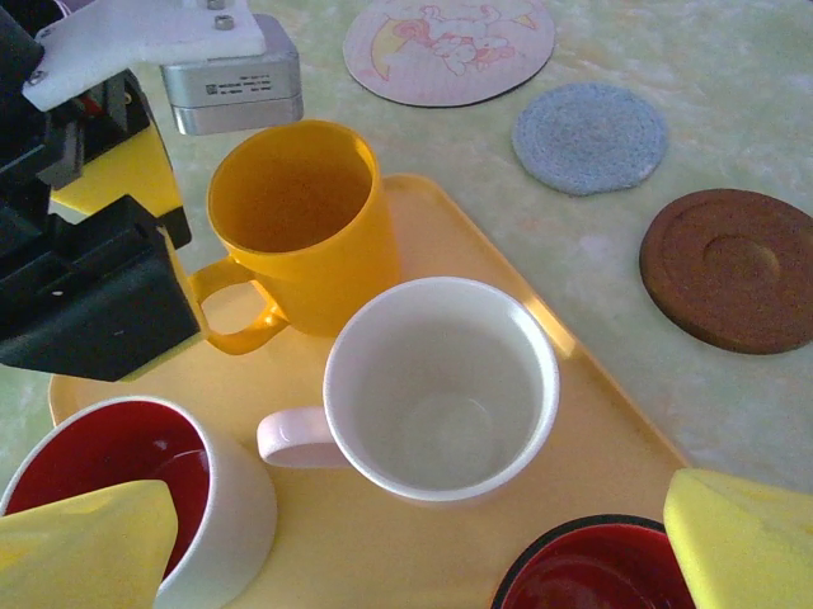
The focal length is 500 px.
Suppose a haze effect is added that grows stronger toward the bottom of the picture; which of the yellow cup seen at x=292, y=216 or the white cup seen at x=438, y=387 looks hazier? the white cup
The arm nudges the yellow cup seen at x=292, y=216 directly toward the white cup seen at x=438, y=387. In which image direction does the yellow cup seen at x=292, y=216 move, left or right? right
